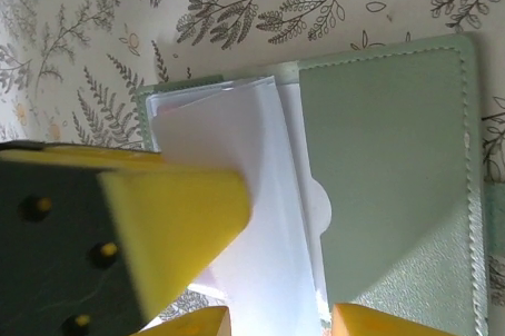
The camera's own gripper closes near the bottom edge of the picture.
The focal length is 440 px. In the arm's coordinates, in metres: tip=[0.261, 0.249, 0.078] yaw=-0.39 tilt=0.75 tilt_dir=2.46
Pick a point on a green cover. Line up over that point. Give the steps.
Green cover: pixel (396, 196)
Going straight down, the gripper lands at: (404, 239)
Error right in the picture ≈ -0.003 m
Error up in the picture ≈ 0.014 m
Picture right, in the arm's axes = (cos(yaw), sin(yaw)) = (cos(-0.39), sin(-0.39)) = (0.925, -0.380)
Picture up, in the arm's axes = (-sin(yaw), cos(yaw)) = (0.380, 0.925)
Move = error right * picture right + error up * picture up = -0.003 * (0.925, -0.380) + 0.014 * (0.380, 0.925) = (0.003, 0.014) m
Goal = tip + move = (0.261, 0.249) + (0.003, 0.014) = (0.264, 0.263) m
Length of the move = sqrt(0.003^2 + 0.014^2) = 0.014 m
Lined up before moving (within 0.02 m)? 0.014 < 0.02, so yes
